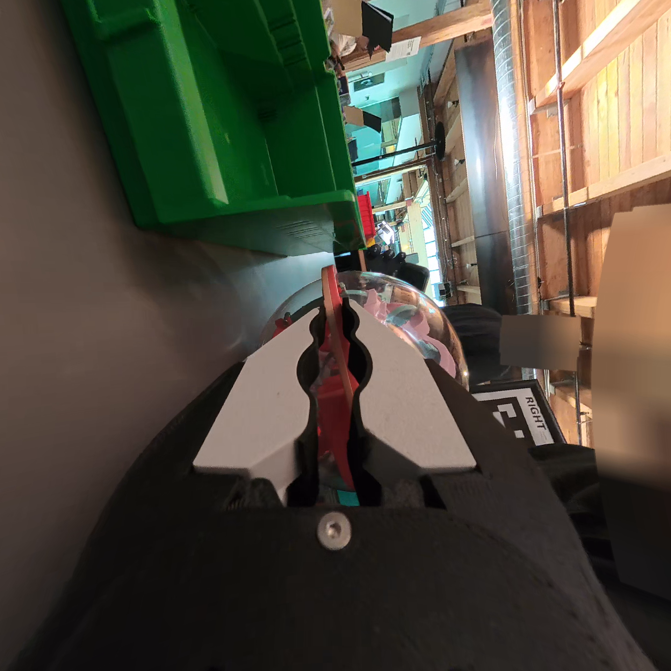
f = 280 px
> Roughly how much farther back than the spot at pixel (5, 177) is the spot at pixel (177, 353), in cm? Answer in a sentence.
Subtracting the depth of the spot at pixel (5, 177) from that of the spot at pixel (177, 353) gives 5.8 cm.
> Estimate depth: the spot at pixel (488, 422). (Unit: cm) Answer in a sentence.
Relative to the camera, the spot at pixel (488, 422) sits at a depth of 7.3 cm.
> The spot at pixel (525, 71) — depth, in cm? Answer in a sentence.
Seen from the camera, the spot at pixel (525, 71) lies at a depth of 321.0 cm.
